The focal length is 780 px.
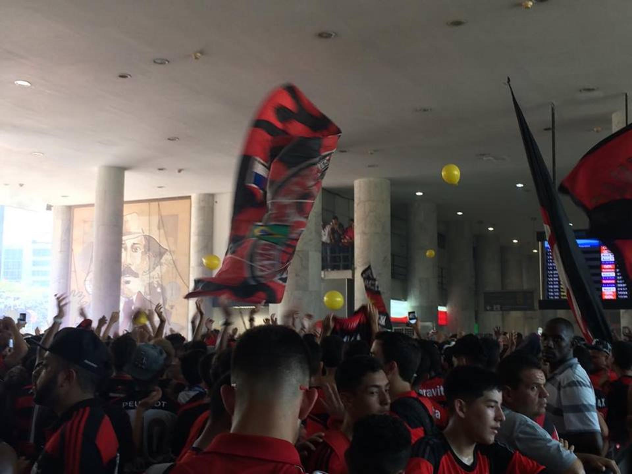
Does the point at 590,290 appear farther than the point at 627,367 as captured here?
Yes

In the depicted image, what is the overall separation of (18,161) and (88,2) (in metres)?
10.7

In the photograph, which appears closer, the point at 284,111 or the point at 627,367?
the point at 627,367

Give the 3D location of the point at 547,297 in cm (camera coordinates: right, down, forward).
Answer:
(457, 119, 1531)

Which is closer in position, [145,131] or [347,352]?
[347,352]

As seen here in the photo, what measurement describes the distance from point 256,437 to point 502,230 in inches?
1296

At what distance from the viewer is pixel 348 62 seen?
40.9 feet

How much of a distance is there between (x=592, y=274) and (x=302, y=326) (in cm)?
768

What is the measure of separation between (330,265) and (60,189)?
29.2 feet

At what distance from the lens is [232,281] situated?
7633 millimetres

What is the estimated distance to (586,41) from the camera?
455 inches

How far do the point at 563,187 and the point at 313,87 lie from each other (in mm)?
5661

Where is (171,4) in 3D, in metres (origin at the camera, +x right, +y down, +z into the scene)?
(-1.93, -3.10, 10.34)

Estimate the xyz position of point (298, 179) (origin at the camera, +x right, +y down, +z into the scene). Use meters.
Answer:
(-0.20, -0.66, 9.01)

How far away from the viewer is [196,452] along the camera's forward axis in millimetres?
2963

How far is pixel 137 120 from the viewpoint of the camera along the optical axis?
16016 mm

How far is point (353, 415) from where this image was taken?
3631mm

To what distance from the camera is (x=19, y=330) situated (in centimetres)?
680

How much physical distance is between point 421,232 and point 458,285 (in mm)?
5885

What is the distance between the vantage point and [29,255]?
100ft

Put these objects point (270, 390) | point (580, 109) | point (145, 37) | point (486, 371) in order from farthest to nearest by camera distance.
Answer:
point (580, 109), point (145, 37), point (486, 371), point (270, 390)

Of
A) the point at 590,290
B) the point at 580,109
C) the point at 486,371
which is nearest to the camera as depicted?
the point at 486,371

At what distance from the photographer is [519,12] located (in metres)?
10.5
